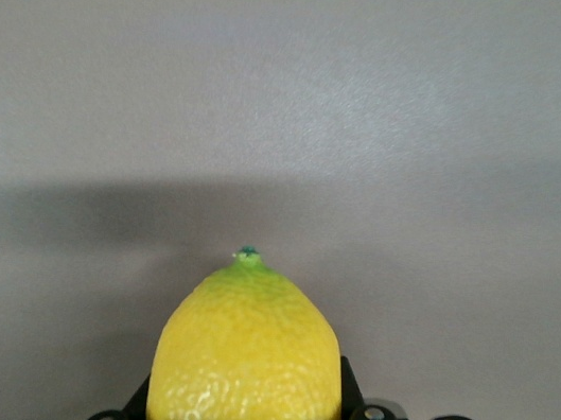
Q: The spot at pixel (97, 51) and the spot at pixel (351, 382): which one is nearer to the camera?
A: the spot at pixel (351, 382)
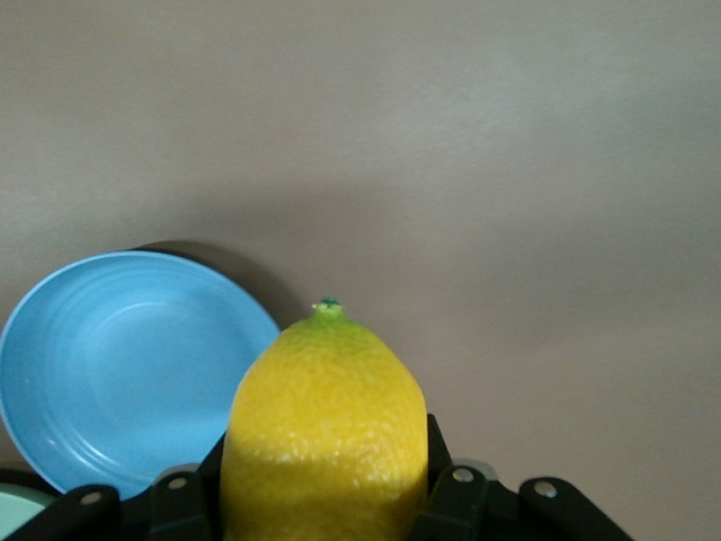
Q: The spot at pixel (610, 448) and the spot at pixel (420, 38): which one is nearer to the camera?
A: the spot at pixel (420, 38)
